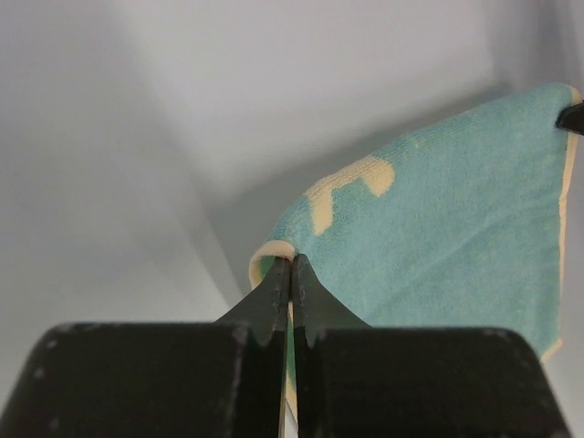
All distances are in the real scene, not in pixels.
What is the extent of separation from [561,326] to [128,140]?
0.395m

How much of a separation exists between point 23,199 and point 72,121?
0.037 metres

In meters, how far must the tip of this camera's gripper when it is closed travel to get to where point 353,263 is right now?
0.059

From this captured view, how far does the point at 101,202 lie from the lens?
0.504 feet

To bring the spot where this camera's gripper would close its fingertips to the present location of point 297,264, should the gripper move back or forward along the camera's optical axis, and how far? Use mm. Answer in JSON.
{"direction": "back", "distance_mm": 22}

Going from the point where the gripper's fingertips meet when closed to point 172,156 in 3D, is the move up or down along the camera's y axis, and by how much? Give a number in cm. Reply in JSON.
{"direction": "up", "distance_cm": 4.7}

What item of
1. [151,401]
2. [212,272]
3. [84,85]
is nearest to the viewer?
[151,401]

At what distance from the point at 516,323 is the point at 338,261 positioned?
0.195 m

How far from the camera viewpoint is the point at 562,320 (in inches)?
13.04

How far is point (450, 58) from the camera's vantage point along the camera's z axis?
23.6 cm

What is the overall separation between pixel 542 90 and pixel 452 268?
13.4 cm

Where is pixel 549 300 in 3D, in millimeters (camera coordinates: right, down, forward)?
(217, 70, 299)

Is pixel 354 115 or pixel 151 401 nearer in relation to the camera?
pixel 151 401

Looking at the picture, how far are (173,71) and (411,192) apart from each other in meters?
0.141

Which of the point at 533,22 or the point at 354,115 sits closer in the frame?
the point at 354,115

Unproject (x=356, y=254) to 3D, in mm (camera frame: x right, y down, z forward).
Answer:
(34, 19, 196)

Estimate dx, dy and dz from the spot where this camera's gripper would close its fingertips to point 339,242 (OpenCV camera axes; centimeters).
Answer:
(2.5, -0.6, 3.5)

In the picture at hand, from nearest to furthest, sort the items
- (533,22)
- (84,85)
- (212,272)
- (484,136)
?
(84,85) → (212,272) → (484,136) → (533,22)

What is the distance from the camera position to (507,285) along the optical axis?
27.6 centimetres

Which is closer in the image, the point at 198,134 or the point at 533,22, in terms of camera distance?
the point at 198,134

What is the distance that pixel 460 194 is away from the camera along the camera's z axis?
0.230m

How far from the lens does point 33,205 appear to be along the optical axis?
14.3cm

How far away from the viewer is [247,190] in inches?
7.19

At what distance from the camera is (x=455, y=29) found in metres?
0.236

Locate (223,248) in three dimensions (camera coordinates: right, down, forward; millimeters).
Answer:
(-37, 15, 180)

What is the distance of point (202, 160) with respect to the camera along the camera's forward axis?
171 mm

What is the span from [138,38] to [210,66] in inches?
1.28
